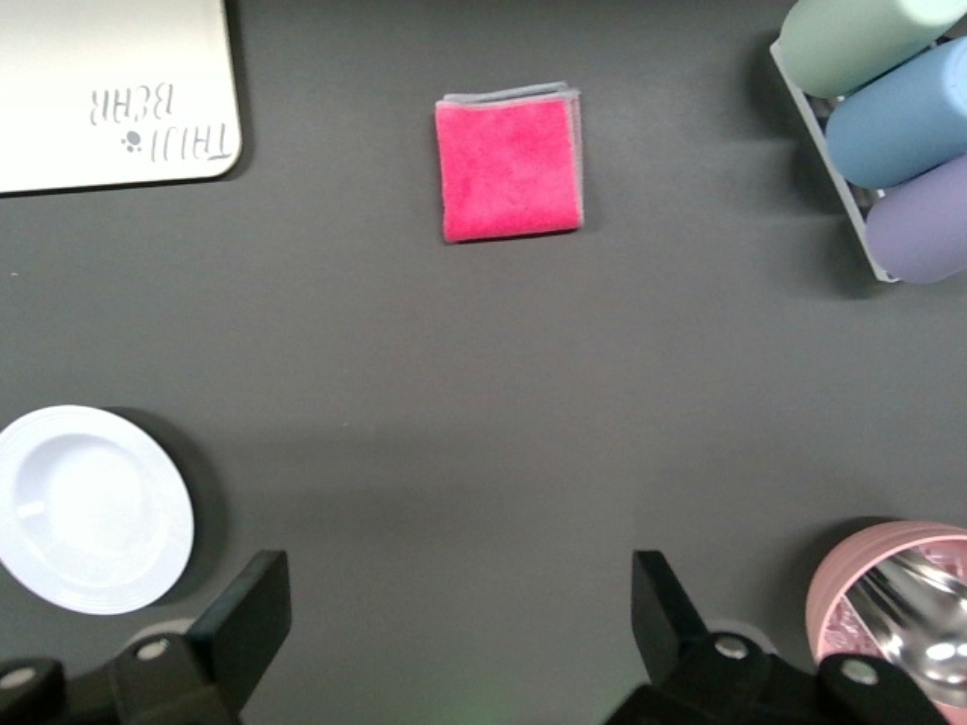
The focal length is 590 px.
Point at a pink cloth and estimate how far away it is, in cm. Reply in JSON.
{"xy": [508, 142], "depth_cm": 49.6}
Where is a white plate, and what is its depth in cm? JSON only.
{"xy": [95, 505], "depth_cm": 59.8}
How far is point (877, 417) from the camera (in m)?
0.529
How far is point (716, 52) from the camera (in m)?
0.486
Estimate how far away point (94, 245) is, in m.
0.559
